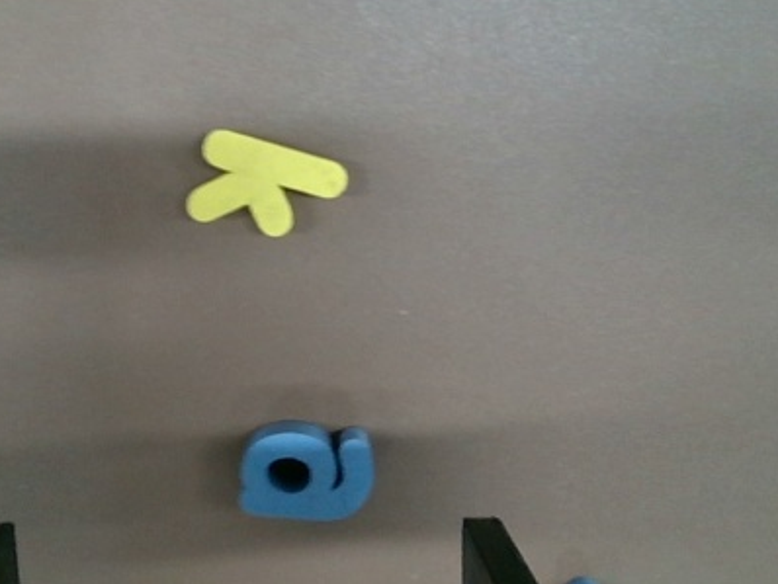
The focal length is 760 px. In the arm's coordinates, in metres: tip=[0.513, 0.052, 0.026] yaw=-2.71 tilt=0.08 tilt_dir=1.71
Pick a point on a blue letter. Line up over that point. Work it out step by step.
Blue letter: at (307, 471)
Going straight down, the gripper lands at: (248, 477)
Gap right in the image ≈ 0.015 m
Gap up in the image ≈ -0.001 m
Image right, in the arm's axes = (cos(yaw), sin(yaw)) = (cos(-2.71), sin(-2.71)) = (-0.908, -0.418)
Image up, in the arm's axes = (-sin(yaw), cos(yaw)) = (0.418, -0.908)
Move = gap right * image right + gap up * image up = 0.015 * (-0.908, -0.418) + (-0.001) * (0.418, -0.908) = (-0.014, -0.005) m
Target = tip + move = (0.513, 0.052) + (-0.014, -0.005) = (0.499, 0.047) m
Distance to move = sqrt((-0.014)^2 + (-0.005)^2) = 0.015 m
Lined up before moving (within 0.02 m)? 0.015 < 0.02, so yes
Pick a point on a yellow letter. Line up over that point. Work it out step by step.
Yellow letter: at (264, 180)
Going straight down, the gripper lands at: (248, 477)
Gap right in the image ≈ 0.005 m
Gap up in the image ≈ 0.075 m
Image right, in the arm's axes = (cos(yaw), sin(yaw)) = (cos(-2.71), sin(-2.71)) = (-0.908, -0.418)
Image up, in the arm's axes = (-sin(yaw), cos(yaw)) = (0.418, -0.908)
Move = gap right * image right + gap up * image up = 0.005 * (-0.908, -0.418) + 0.075 * (0.418, -0.908) = (0.027, -0.070) m
Target = tip + move = (0.513, 0.052) + (0.027, -0.070) = (0.540, -0.018) m
Distance to move = sqrt(0.027^2 + (-0.070)^2) = 0.075 m
Lined up before moving (within 0.02 m)? 0.075 >= 0.02, so no
